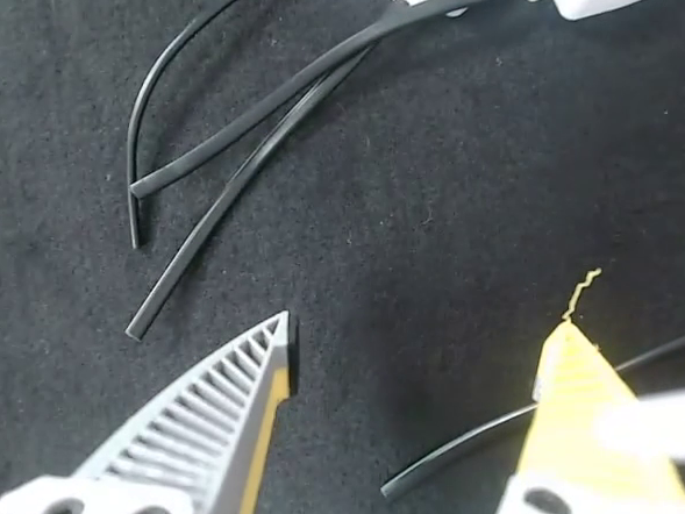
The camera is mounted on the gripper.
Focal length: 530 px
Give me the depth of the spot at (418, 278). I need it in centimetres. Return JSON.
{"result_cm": 15.5}
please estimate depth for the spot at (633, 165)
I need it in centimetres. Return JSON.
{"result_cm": 15.0}
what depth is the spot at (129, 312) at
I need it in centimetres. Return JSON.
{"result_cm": 17.1}
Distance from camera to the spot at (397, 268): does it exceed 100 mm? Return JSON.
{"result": true}
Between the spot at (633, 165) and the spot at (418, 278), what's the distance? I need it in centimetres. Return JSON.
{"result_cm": 6.6}
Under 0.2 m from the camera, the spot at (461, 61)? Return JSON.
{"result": true}
